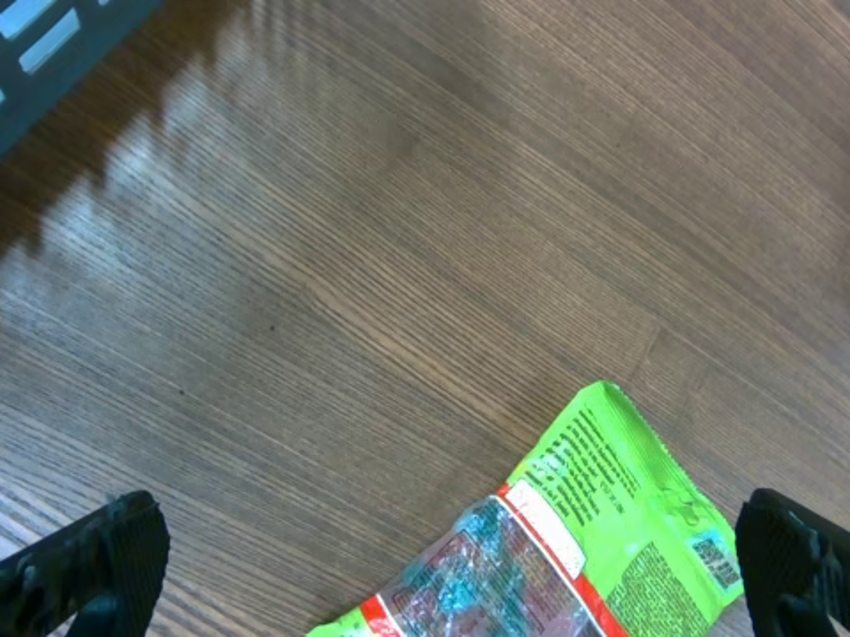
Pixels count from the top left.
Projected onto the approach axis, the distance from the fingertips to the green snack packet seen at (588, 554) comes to 11.4 centimetres.
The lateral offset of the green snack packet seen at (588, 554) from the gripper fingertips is 6.1 centimetres to the right.
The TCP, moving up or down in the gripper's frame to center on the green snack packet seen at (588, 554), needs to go 13.6 centimetres down.
